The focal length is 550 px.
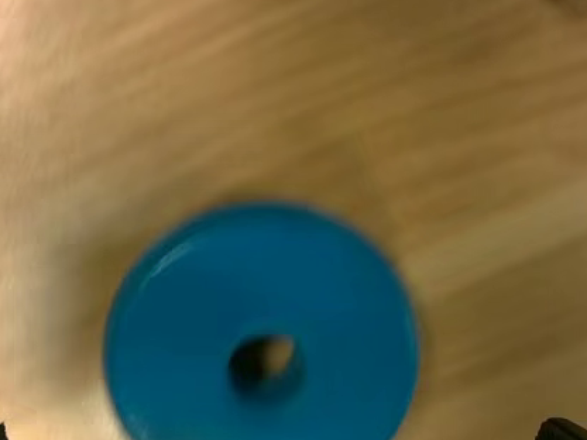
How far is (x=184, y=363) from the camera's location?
0.108m

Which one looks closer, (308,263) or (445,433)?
(308,263)

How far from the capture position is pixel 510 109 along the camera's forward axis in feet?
0.426

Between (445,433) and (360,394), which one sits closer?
(360,394)

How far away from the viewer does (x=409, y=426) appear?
13.7 centimetres

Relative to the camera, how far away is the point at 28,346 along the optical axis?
0.401 feet

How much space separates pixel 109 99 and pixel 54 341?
2.22 inches

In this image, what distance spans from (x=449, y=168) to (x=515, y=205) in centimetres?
1.9

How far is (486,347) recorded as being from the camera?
0.137 m

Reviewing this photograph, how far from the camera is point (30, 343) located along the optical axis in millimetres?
122

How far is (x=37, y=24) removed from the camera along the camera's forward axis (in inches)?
4.52

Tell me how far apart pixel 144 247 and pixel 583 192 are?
0.104m

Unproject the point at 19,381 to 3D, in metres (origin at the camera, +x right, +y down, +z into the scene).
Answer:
(-0.064, 0.038, 0.123)

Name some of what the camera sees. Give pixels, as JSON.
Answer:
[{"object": "dark blue ring", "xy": [263, 351]}]

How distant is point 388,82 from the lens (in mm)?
126

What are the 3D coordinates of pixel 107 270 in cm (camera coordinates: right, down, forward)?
(-4.2, 1.1, 12.3)

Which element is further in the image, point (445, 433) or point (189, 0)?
point (445, 433)

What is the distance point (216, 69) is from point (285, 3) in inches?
0.79
